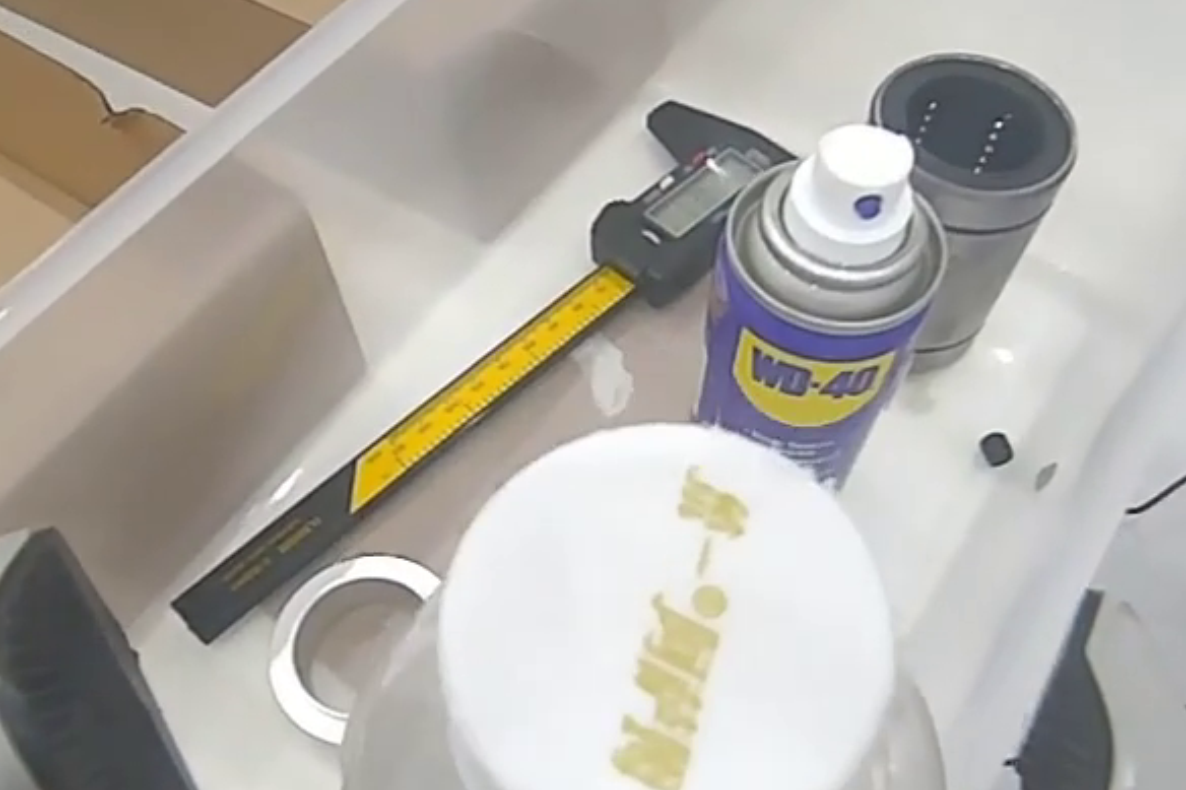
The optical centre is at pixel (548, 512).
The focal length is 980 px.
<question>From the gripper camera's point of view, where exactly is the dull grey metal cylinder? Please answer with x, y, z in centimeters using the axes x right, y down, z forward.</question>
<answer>(10.6, -10.4, 24.5)</answer>
